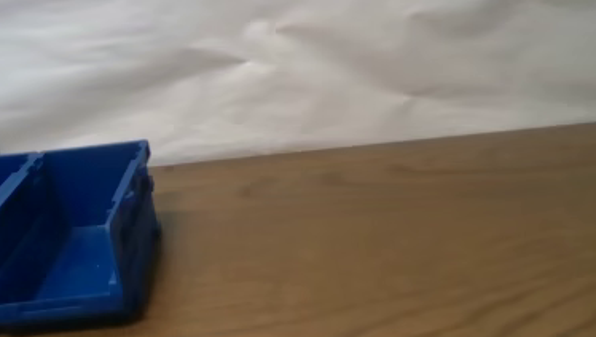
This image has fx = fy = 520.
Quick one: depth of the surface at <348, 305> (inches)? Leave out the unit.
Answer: 15
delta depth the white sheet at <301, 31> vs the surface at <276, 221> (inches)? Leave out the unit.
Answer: 3
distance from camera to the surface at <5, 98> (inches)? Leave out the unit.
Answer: 23
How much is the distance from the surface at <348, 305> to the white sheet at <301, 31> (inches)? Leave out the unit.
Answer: 13
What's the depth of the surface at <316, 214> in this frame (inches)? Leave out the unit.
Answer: 20
